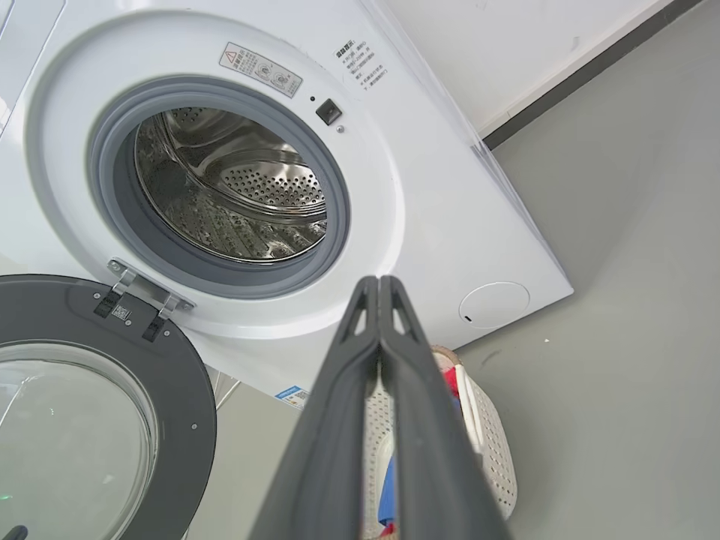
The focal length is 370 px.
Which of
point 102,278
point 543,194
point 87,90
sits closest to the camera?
point 87,90

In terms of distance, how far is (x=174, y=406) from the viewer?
1.868 ft

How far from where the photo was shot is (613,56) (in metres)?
0.854

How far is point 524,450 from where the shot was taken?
1.720ft

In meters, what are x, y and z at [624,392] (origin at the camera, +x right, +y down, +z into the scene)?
(0.353, 0.164, 0.476)

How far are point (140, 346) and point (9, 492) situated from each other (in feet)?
0.723

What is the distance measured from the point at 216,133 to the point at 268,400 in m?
0.744

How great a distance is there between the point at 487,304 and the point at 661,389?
248mm

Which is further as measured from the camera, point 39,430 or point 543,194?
point 543,194

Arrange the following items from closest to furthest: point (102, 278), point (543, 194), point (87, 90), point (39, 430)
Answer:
point (87, 90), point (39, 430), point (102, 278), point (543, 194)

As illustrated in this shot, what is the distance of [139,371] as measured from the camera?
1.790 ft

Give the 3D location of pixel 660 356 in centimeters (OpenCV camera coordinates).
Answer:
(39.9, 11.6, 47.0)

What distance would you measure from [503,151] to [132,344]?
94.8cm

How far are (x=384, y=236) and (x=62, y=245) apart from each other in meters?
0.460

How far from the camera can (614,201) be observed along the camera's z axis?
0.657 meters

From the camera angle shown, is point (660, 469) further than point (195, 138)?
No

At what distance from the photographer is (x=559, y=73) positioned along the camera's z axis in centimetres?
88.1

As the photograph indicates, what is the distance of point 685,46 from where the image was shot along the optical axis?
29.05 inches

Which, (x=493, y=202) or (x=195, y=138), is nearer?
(x=493, y=202)

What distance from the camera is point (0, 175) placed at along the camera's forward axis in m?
0.469

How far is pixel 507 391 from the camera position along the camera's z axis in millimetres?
596

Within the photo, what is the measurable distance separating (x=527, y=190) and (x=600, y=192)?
0.536ft

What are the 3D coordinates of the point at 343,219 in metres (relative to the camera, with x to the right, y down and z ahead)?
(-0.023, -0.070, 0.510)
